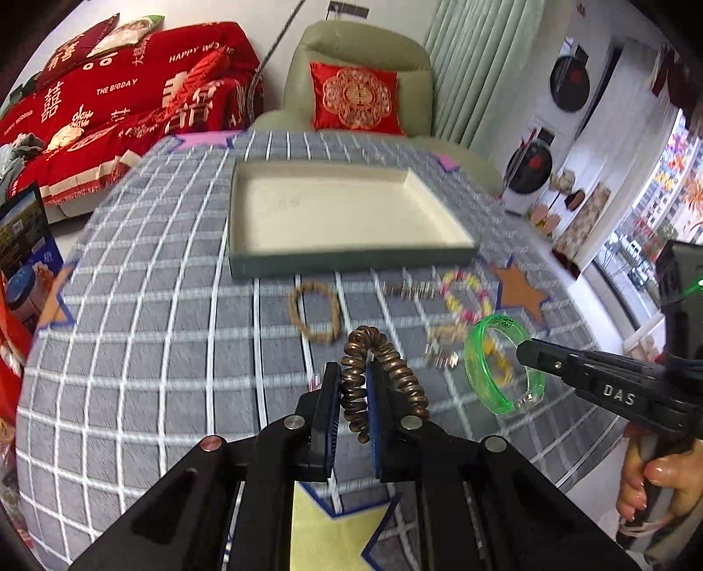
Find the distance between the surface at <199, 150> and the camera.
around 401 mm
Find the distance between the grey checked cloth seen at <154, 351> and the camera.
around 173 mm
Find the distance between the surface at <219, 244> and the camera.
around 260 mm
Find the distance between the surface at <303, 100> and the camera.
around 952 mm
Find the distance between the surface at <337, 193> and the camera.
around 369 mm
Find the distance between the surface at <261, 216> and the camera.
around 300 mm
